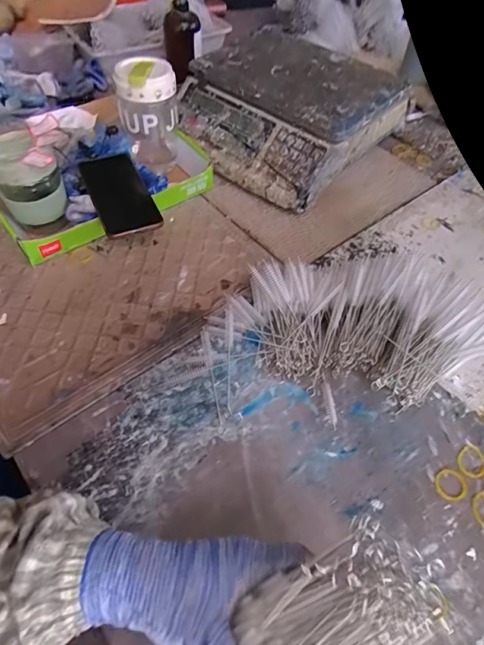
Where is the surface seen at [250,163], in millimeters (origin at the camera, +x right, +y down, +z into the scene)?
(13, -241, 642)

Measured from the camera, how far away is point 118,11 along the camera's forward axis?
940mm

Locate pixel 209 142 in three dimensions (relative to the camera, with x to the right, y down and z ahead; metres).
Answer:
(-0.052, -0.286, 0.673)

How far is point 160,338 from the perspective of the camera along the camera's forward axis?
50.8 cm

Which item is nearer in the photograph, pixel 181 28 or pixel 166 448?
pixel 166 448

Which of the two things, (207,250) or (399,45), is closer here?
(207,250)

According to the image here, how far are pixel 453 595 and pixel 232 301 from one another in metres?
0.360

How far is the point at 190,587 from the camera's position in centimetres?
26.5

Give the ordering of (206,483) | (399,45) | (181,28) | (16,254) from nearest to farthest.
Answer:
(206,483), (16,254), (181,28), (399,45)

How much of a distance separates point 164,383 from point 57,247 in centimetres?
24.7

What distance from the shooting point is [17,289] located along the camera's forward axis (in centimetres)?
54.3

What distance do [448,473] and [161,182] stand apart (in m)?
0.492

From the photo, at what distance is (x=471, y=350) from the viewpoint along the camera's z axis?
0.460 meters

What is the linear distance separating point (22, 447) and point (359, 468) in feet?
1.111

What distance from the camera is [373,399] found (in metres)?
0.467

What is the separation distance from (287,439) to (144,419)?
0.153 m

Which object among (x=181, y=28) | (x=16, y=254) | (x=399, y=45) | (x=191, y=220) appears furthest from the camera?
(x=399, y=45)

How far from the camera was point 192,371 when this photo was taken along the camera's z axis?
0.483 meters

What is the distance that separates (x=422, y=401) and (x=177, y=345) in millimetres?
285

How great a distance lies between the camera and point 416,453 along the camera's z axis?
431mm

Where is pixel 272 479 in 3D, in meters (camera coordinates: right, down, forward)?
(0.030, 0.154, 0.414)

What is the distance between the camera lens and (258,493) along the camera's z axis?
0.405 meters

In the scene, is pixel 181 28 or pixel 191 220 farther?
pixel 181 28
